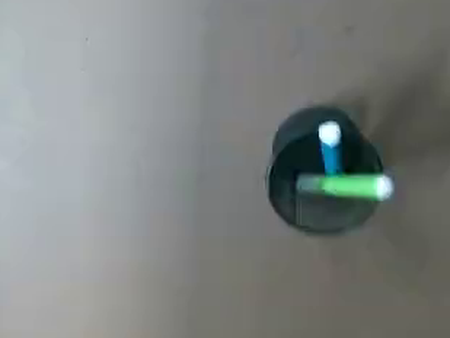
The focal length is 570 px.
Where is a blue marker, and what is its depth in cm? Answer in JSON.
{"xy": [331, 134], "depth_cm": 40.6}
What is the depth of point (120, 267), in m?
0.603
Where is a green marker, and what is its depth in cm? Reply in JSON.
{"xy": [373, 188], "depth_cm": 41.9}
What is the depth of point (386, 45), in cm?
49.2
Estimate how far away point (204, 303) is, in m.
0.603
